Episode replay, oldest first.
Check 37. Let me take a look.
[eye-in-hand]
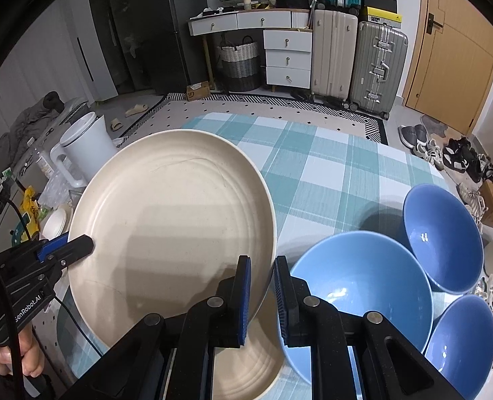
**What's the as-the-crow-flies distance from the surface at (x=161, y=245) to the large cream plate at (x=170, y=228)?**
0.018 metres.

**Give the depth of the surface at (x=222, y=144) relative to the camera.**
0.184 metres.

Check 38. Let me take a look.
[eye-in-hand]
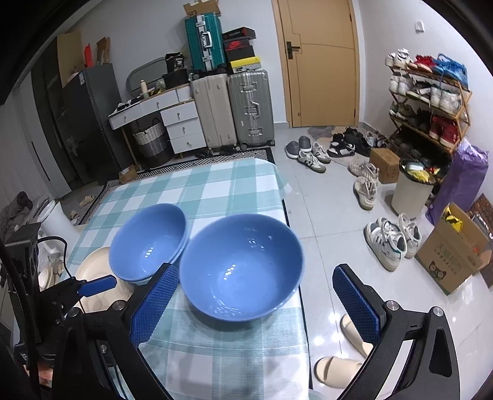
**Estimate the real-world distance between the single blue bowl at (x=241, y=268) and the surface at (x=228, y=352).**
0.159 metres.

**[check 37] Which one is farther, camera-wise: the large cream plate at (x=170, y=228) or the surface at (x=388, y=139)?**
The surface at (x=388, y=139).

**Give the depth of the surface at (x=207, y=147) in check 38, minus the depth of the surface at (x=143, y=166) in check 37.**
1.778 metres.

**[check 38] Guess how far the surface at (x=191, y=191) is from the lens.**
0.599 metres.

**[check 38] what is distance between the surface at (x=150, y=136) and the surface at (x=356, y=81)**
2.735 metres.

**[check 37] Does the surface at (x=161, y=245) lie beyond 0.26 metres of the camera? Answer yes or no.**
No.

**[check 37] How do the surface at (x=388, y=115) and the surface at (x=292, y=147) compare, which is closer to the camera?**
The surface at (x=292, y=147).

